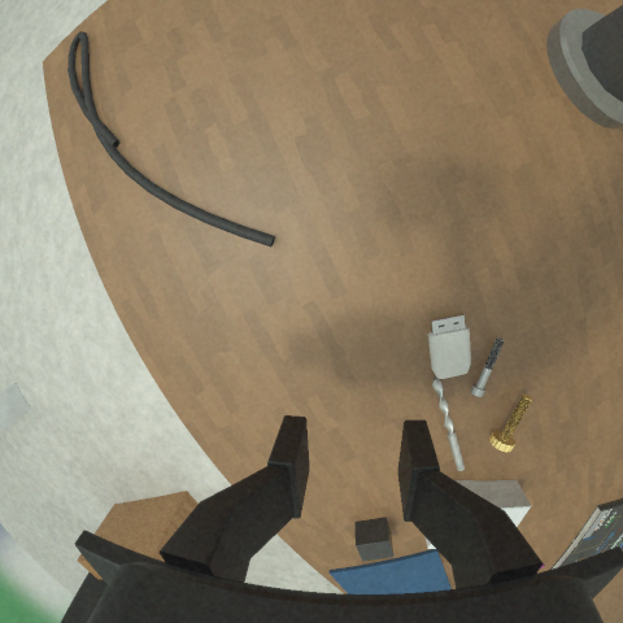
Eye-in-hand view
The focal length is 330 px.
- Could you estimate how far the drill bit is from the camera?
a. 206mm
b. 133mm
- a. 206mm
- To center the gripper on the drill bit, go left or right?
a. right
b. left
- a. right
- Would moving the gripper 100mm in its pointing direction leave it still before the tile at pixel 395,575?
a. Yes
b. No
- b. No
